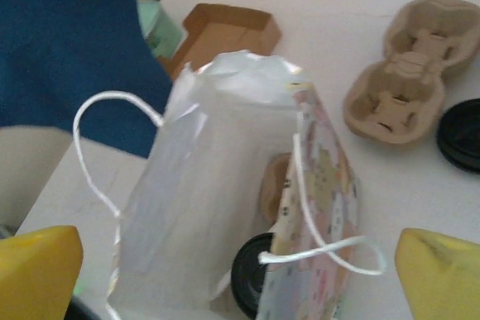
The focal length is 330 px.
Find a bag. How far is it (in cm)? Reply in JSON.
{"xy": [178, 201], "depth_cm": 29.5}
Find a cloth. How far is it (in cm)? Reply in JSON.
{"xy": [54, 35], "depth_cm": 25.7}
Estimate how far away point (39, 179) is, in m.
0.79
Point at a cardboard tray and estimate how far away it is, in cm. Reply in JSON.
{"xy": [219, 31], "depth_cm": 71.8}
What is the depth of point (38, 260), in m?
0.08
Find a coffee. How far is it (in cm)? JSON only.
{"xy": [273, 184], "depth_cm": 43.6}
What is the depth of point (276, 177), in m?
0.44
